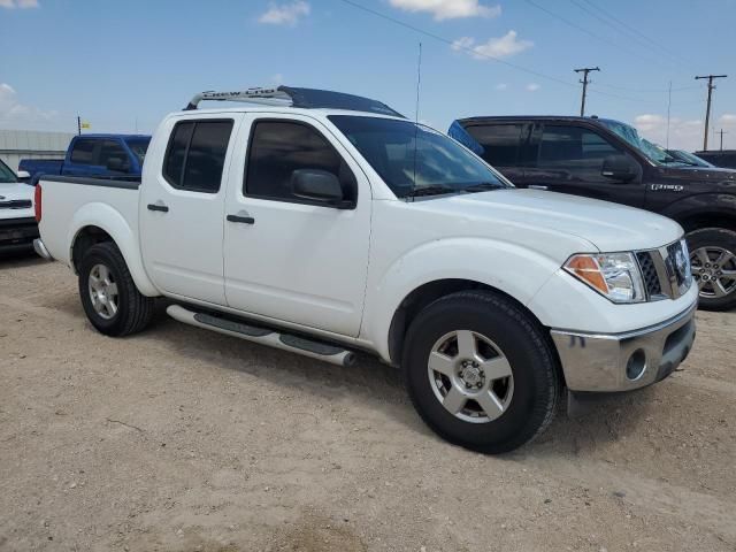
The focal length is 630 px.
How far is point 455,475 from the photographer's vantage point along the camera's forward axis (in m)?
3.13

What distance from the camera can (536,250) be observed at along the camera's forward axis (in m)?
3.07

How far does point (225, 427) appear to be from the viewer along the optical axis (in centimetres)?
366

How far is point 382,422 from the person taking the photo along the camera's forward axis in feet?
12.3

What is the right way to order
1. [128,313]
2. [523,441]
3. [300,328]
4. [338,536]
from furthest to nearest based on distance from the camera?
[128,313], [300,328], [523,441], [338,536]

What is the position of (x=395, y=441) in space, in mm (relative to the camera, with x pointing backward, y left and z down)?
(-3502, -151, 919)

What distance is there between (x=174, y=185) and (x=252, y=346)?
1409mm

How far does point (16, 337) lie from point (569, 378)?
4.60m

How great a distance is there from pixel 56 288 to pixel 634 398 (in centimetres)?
623

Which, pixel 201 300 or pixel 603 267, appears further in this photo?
pixel 201 300

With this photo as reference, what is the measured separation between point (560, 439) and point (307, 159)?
7.39ft

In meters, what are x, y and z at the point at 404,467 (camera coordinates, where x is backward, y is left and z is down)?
(-3.21, -0.19, 0.98)

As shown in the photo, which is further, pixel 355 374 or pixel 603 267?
pixel 355 374

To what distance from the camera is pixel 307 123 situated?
156 inches

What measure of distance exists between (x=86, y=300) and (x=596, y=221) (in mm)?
4238

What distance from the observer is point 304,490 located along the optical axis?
3002 millimetres

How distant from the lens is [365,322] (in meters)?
3.67

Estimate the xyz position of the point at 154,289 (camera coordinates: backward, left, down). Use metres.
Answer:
(-4.94, 1.68, 0.10)

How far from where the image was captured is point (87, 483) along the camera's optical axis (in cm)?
303

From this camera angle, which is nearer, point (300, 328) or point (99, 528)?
point (99, 528)

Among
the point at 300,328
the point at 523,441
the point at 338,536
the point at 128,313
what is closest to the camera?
the point at 338,536

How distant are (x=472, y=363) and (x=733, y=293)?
437 centimetres

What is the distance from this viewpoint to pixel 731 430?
3623 millimetres
